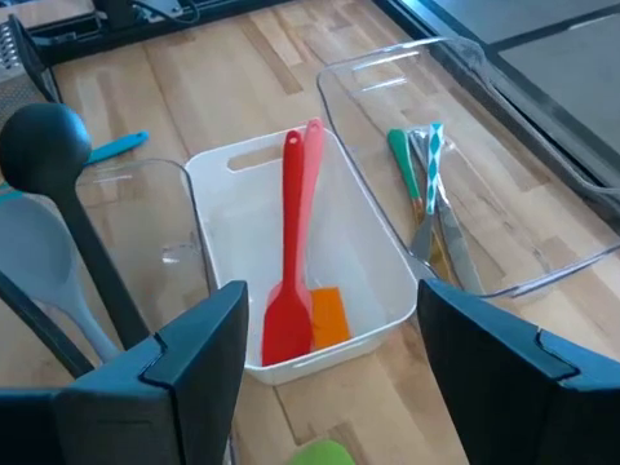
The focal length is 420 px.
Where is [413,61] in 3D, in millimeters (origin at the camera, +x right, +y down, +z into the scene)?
(140, -231, 565)

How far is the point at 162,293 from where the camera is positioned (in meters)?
0.380

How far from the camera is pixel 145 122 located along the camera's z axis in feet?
1.653

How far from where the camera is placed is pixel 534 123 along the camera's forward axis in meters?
0.482

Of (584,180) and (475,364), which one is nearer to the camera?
(475,364)

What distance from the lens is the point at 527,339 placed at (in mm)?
74

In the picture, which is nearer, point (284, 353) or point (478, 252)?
point (284, 353)

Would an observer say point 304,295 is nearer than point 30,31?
Yes

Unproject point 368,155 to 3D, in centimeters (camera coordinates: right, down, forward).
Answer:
(6.5, -8.6, 47.1)

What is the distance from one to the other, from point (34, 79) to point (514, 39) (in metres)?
2.194

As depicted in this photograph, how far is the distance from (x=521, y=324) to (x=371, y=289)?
30.2cm

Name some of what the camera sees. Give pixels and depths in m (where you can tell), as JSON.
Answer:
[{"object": "black ladle", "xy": [38, 136]}, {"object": "red spatula", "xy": [293, 246], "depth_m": 0.354}]

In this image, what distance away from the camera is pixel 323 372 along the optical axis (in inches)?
13.42

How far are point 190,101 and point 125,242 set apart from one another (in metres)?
0.210

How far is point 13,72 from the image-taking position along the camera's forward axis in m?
0.443

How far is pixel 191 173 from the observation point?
369mm

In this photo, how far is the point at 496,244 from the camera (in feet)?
1.335
